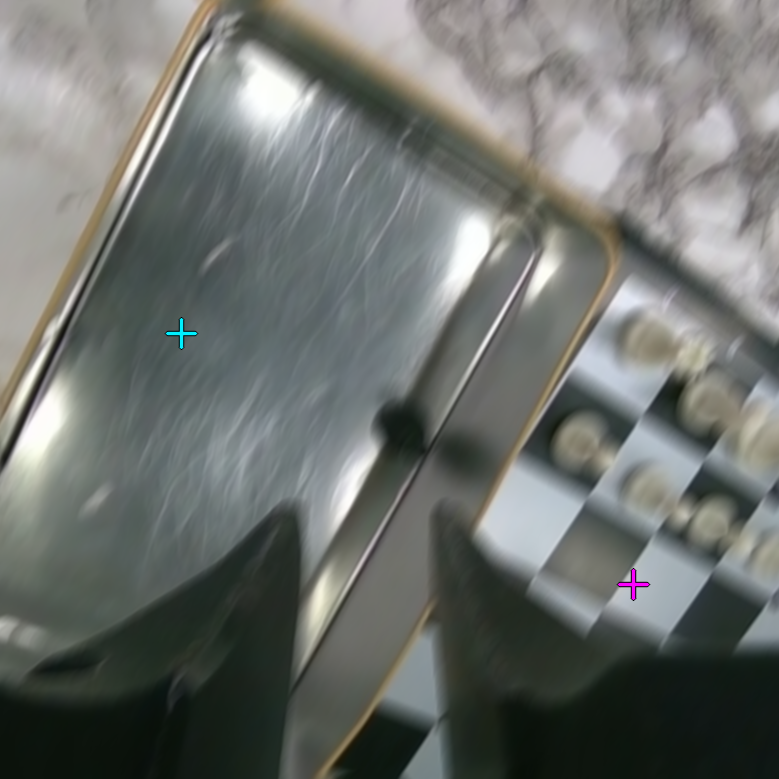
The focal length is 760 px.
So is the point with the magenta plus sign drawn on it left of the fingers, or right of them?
Right.

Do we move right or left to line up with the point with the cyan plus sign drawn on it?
Left.

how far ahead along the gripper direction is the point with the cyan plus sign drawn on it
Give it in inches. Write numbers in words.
Three inches.

